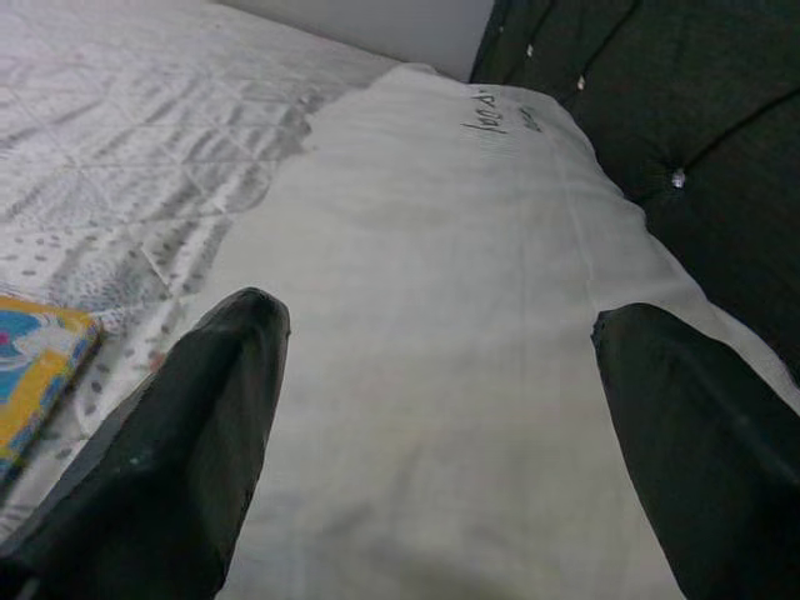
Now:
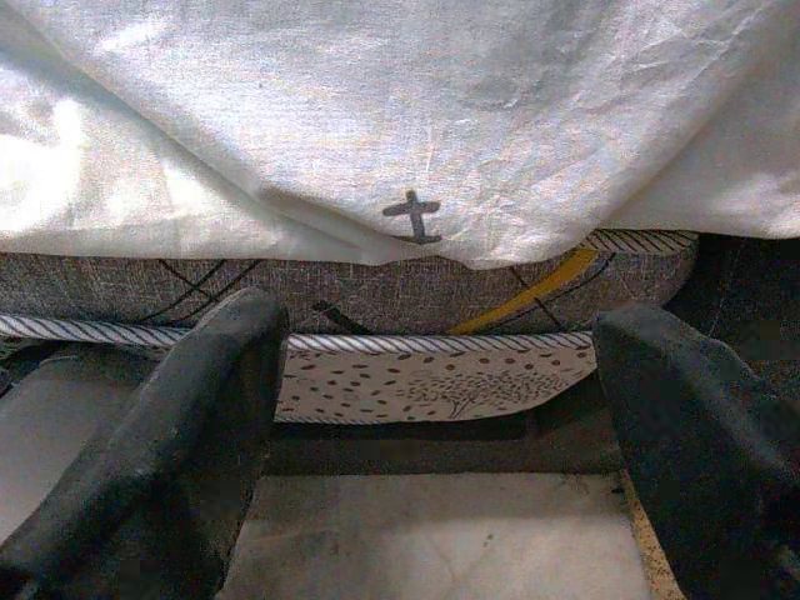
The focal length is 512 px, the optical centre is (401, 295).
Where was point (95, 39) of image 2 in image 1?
out of view
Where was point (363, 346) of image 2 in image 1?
out of view
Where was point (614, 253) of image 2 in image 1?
out of view
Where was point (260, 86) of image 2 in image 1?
out of view
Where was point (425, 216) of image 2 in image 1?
out of view
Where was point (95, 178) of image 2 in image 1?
out of view
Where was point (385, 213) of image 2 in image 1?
out of view
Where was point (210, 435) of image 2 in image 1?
on the gripper
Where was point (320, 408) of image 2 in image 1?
out of view
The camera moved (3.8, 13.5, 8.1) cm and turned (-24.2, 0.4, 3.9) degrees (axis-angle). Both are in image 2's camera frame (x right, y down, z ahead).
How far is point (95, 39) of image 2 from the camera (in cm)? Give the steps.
Same point in image 1: out of view, so can't triangulate
Depth ≈ 14.6 cm
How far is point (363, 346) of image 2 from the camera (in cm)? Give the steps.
Same point in image 1: out of view, so can't triangulate
Depth ≈ 24.3 cm
